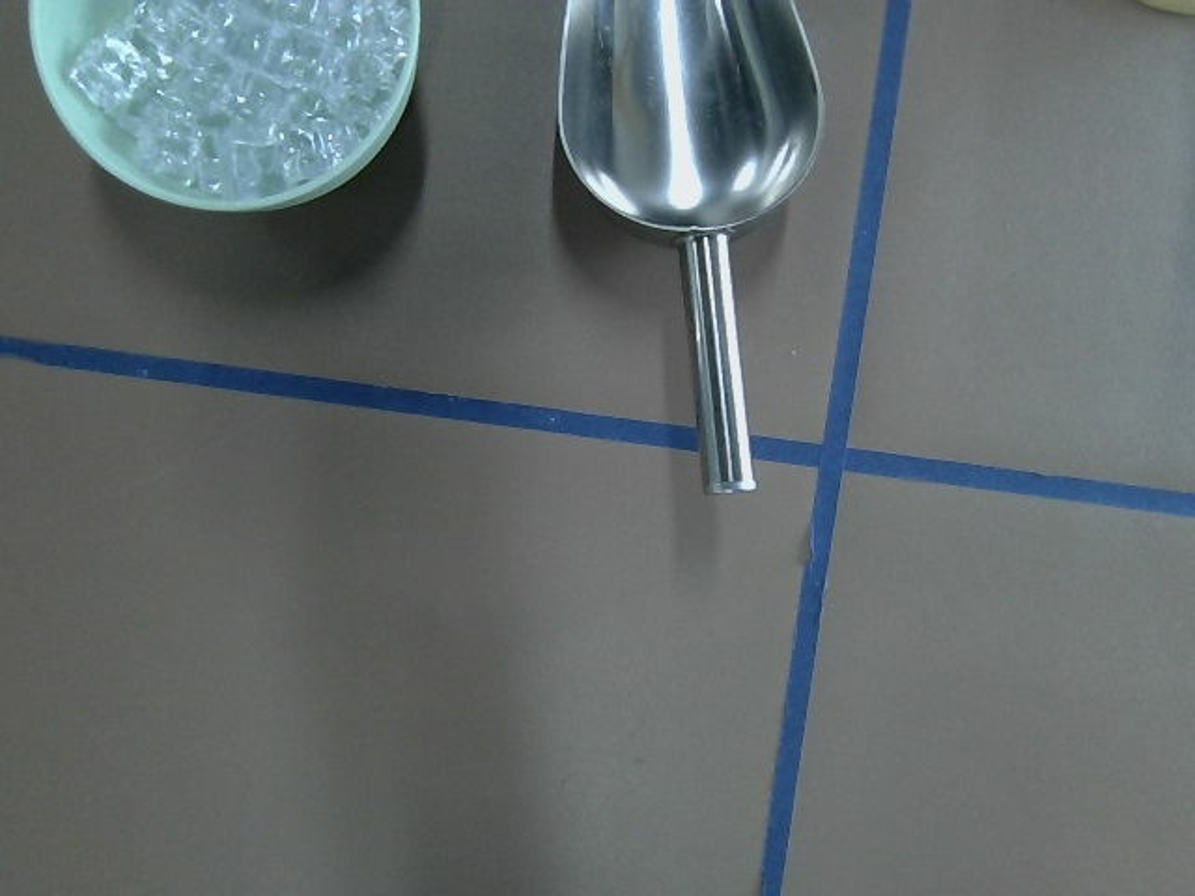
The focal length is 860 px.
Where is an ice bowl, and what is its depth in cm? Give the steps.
Location: (224, 94)
Endpoints: (51, 106), (406, 106)
Apparent size = 406 - 51 = 355 px
True size ≈ 12.3 cm
Distance = focal length · true size / apparent size = 860 · 12.3 / 355 = 29.8 cm
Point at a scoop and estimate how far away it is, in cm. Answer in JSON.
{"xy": [695, 131], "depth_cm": 33.4}
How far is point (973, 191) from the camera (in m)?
0.36
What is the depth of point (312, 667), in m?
0.36
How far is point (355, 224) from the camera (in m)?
0.36
